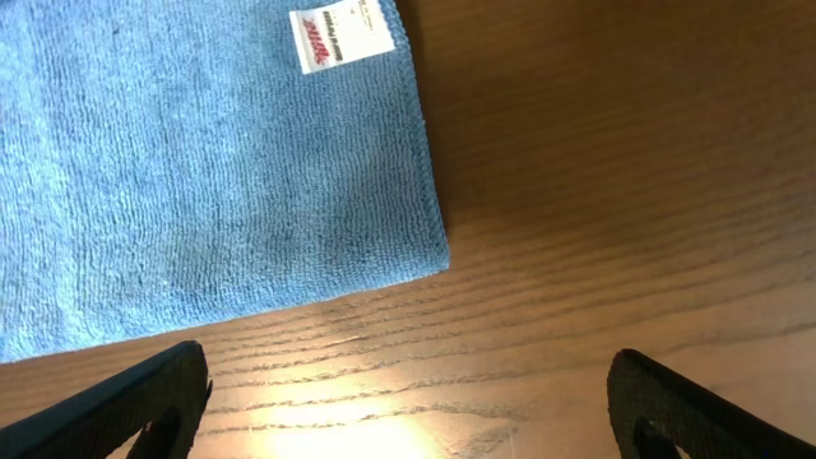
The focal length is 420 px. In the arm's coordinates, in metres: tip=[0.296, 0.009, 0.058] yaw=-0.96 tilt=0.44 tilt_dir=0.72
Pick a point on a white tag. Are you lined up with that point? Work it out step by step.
White tag: at (341, 31)
Where the gripper would land: (413, 317)
Gap right in the image ≈ -0.026 m
Gap up in the image ≈ 0.106 m
Image right, in the arm's axes = (cos(yaw), sin(yaw)) = (cos(-0.96), sin(-0.96)) = (0.574, -0.819)
Image up, in the arm's axes = (-sin(yaw), cos(yaw)) = (0.819, 0.574)
Move = gap right × image right + gap up × image up = -0.026 × (0.574, -0.819) + 0.106 × (0.819, 0.574) = (0.072, 0.082) m
New position = tip + move = (0.296, 0.009) + (0.072, 0.082) = (0.368, 0.091) m
Distance to move = √(0.072² + 0.082²) = 0.109 m
Lined up (within 0.02 m)? 0.109 ≥ 0.02, so no
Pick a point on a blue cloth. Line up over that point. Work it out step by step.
Blue cloth: at (219, 196)
Where the gripper would land: (413, 317)
Gap right in the image ≈ -0.073 m
Gap up in the image ≈ 0.047 m
Image right, in the arm's axes = (cos(yaw), sin(yaw)) = (cos(-0.96), sin(-0.96)) = (0.574, -0.819)
Image up, in the arm's axes = (-sin(yaw), cos(yaw)) = (0.819, 0.574)
Move = gap right × image right + gap up × image up = -0.073 × (0.574, -0.819) + 0.047 × (0.819, 0.574) = (-0.003, 0.087) m
New position = tip + move = (0.296, 0.009) + (-0.003, 0.087) = (0.293, 0.096) m
Distance to move = √((-0.003)² + 0.087²) = 0.087 m
Lined up already (within 0.02 m)? 0.087 ≥ 0.02, so no
